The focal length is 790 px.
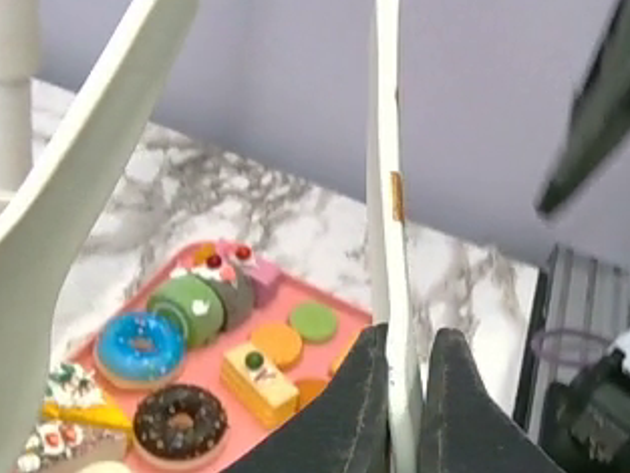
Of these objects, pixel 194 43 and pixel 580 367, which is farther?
pixel 194 43

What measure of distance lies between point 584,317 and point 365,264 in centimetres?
24.2

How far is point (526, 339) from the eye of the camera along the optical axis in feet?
2.544

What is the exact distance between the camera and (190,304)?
668mm

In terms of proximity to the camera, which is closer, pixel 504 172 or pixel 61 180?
pixel 61 180

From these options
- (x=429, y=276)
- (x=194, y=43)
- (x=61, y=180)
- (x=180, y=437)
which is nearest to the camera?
(x=61, y=180)

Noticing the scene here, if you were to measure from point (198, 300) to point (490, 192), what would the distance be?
1.180ft

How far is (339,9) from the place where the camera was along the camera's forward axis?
0.799 meters

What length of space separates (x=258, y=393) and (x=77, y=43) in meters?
0.506

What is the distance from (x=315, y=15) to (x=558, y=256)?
37.5 cm

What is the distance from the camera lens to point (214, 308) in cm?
68.1

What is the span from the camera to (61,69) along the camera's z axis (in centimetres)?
96.9

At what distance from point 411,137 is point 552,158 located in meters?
0.154

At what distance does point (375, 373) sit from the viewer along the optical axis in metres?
0.116

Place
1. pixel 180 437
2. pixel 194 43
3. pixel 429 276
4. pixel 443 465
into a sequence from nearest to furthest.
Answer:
1. pixel 443 465
2. pixel 180 437
3. pixel 429 276
4. pixel 194 43

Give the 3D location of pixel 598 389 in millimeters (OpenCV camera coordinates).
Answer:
(207, 113, 554)

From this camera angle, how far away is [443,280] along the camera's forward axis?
2.674ft

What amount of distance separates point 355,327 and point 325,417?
0.648 m

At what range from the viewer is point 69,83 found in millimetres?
974

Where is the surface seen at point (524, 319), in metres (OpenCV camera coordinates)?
(0.216, 0.086, 0.795)

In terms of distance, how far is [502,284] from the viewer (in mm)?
829

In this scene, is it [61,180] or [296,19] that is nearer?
[61,180]

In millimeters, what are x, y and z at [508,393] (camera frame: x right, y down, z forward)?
(180, 147, 719)
